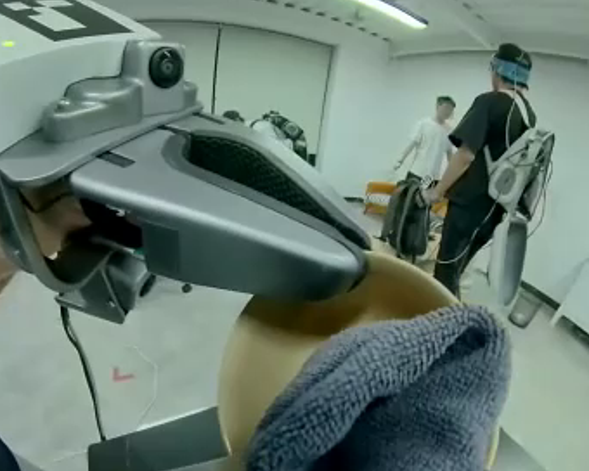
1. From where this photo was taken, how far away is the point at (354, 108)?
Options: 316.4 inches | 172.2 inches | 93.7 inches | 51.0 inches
172.2 inches
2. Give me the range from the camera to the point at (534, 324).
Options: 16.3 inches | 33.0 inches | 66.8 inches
66.8 inches
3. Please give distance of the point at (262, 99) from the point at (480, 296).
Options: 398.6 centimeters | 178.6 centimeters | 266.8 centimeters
398.6 centimeters
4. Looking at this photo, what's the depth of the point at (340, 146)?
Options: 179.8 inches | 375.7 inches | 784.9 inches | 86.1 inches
179.8 inches
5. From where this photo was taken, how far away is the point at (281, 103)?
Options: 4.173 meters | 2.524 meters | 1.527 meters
4.173 meters
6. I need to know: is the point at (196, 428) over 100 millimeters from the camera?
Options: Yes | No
Yes
